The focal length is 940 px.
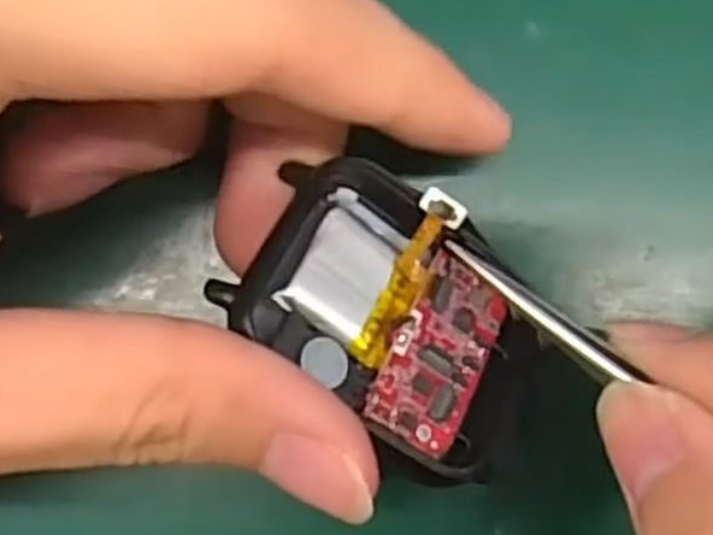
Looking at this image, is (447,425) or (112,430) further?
(447,425)

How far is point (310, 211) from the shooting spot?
13.4 cm

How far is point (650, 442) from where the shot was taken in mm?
122

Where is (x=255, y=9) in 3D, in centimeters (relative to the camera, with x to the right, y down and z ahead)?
(-1.0, -2.7, 10.0)

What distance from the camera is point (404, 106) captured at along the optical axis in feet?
0.400

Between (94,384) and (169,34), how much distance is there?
42 millimetres

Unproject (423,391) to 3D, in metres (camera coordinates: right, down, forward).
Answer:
(0.010, 0.018, 0.136)

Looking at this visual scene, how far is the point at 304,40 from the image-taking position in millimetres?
106

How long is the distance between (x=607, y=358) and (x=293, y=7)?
6.7 cm

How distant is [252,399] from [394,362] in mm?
27

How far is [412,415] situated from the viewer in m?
0.134

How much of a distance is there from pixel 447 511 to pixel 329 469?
0.040 metres

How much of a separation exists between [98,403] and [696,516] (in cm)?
7.2

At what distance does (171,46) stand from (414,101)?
37 millimetres

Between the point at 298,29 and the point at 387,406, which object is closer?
the point at 298,29

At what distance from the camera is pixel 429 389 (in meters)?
0.136

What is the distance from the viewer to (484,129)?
135 mm

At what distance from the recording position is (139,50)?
9.5cm

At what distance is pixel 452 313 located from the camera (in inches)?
5.59

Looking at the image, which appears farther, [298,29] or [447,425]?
[447,425]

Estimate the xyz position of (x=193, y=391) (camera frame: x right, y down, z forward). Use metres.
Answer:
(-0.020, 0.015, 0.113)
